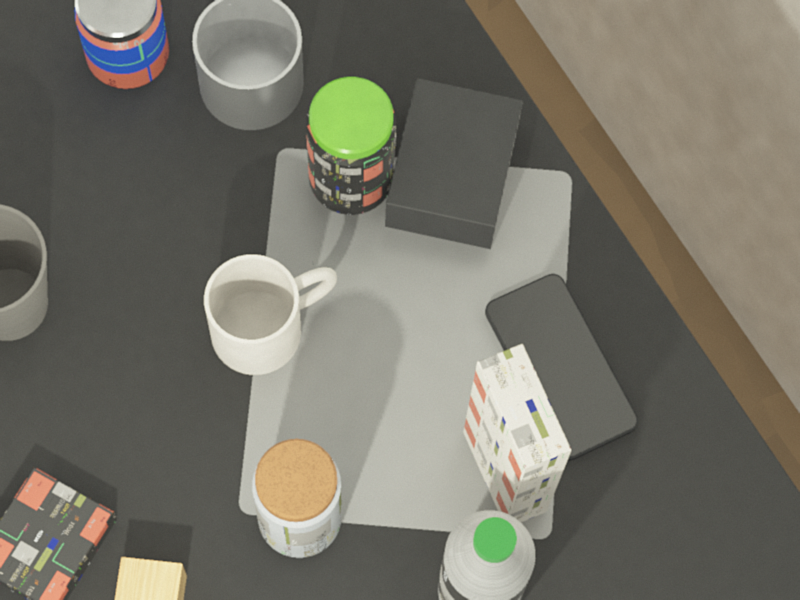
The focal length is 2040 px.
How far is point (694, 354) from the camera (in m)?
1.655
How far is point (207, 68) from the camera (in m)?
1.723
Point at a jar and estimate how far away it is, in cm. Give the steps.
Position in the image: (351, 145)
Edges: (307, 146), (394, 146)
Span in pixels = 394 - 307 = 87 px
Physical span ≈ 6.8 cm
Depth = focal length × physical span / span in pixels = 2040 × 6.8 / 87 = 159.4 cm
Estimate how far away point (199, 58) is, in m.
1.642
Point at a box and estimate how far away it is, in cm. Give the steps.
Position in the image: (452, 163)
Edges: (436, 237), (468, 89)
Span in pixels = √((468 - 436)² + (237 - 89)²) = 151 px
Physical span ≈ 12.4 cm
Depth = focal length × physical span / span in pixels = 2040 × 12.4 / 151 = 167.5 cm
